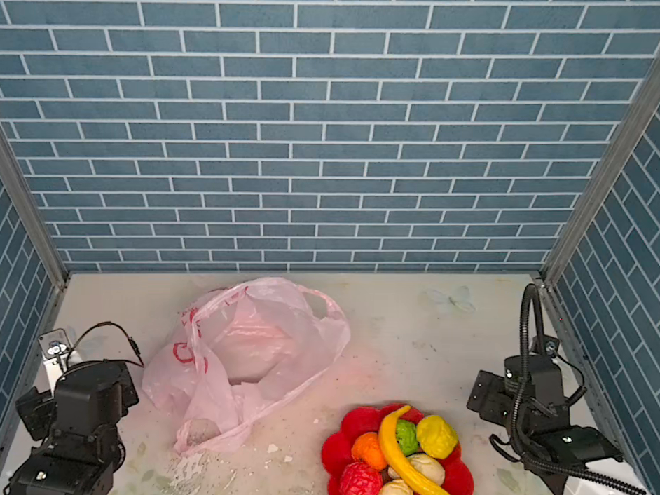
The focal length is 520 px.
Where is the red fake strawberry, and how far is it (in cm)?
(359, 482), 83.3 cm
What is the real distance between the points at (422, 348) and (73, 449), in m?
0.762
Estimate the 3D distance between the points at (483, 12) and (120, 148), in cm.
68.4
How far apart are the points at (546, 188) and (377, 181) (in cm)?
36.2
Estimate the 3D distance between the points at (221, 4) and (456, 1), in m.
0.370
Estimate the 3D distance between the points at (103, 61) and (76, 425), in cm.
66.3
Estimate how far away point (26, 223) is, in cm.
112.5
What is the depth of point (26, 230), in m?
1.126
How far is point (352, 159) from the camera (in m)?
1.036
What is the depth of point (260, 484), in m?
0.905
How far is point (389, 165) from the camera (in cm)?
104.1
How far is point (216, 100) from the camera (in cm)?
94.1
